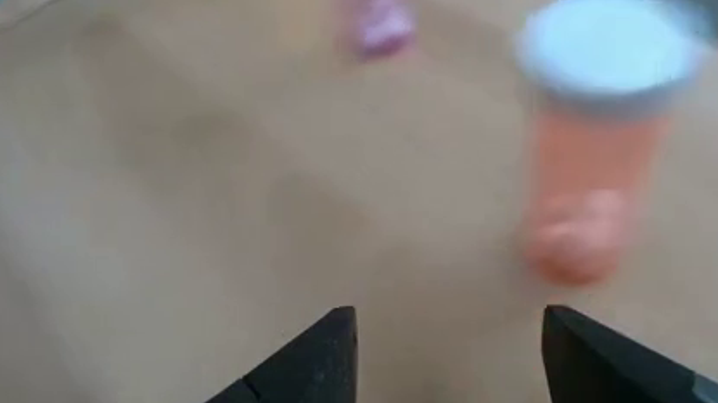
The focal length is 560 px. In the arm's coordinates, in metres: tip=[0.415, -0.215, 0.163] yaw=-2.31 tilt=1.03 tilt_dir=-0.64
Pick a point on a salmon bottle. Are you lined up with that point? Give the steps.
Salmon bottle: at (602, 134)
Going straight down, the gripper lands at: (467, 365)
Gap right in the image ≈ 0.028 m
Gap up in the image ≈ 0.019 m
Image right, in the arm's axes = (cos(yaw), sin(yaw)) = (cos(-2.31), sin(-2.31)) = (-0.674, -0.739)
Image up, in the arm's axes = (-sin(yaw), cos(yaw)) = (0.739, -0.674)
Move = gap right * image right + gap up * image up = 0.028 * (-0.674, -0.739) + 0.019 * (0.739, -0.674) = (-0.005, -0.033) m
Goal = tip + move = (0.415, -0.215) + (-0.005, -0.033) = (0.410, -0.248) m
Length of the move = sqrt((-0.005)^2 + (-0.033)^2) = 0.033 m
Lined up (within 0.02 m)? 0.033 >= 0.02, so no
